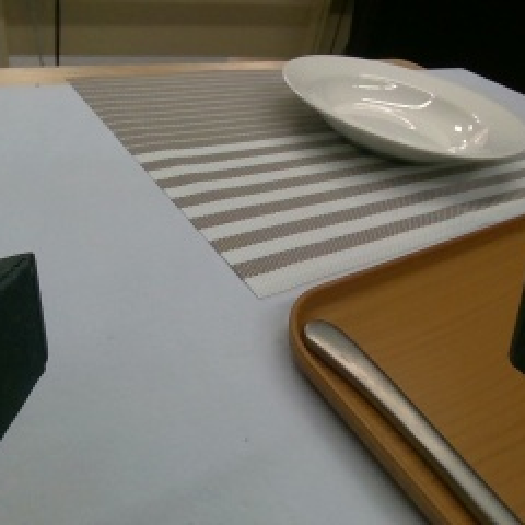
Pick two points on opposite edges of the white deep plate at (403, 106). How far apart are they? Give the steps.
Real size ≈ 19.7 cm
Edges: (283, 73), (522, 152)
Apparent size = √((522 − 283)² + (152 − 73)²) = 252 px
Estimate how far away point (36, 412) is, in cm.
16.7
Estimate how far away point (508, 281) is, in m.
0.275
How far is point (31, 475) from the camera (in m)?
0.151
